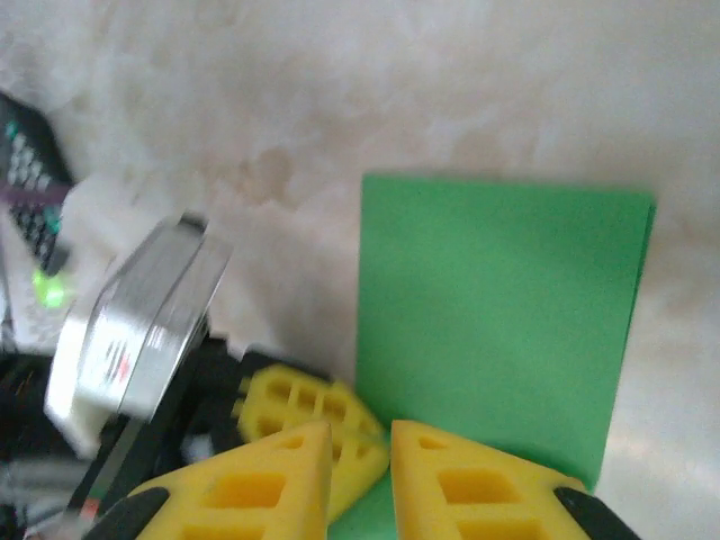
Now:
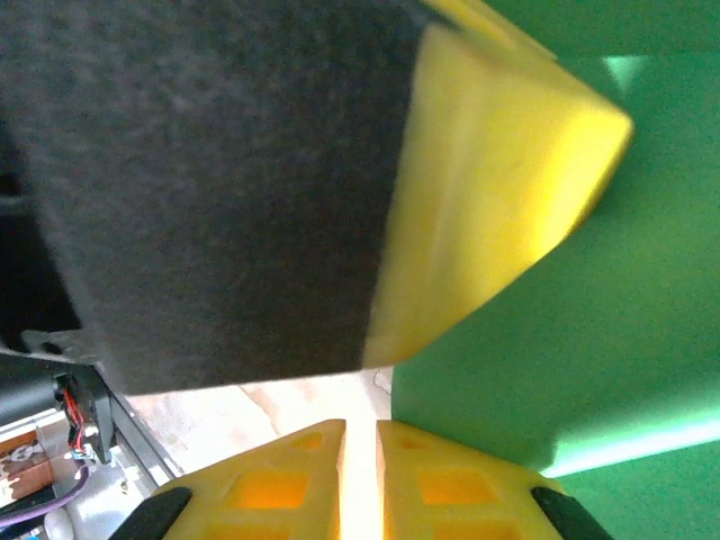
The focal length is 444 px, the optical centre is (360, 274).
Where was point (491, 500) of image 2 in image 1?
on the gripper
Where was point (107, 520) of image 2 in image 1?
out of view
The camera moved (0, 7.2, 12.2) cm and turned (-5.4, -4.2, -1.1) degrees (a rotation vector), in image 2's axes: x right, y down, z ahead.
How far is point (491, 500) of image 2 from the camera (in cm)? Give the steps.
Same point in image 1: it moves with the camera, so can't triangulate
Depth by eye: about 6.4 cm
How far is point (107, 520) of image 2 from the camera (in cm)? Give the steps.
Same point in image 1: out of view, so can't triangulate
Depth by eye: about 41.7 cm
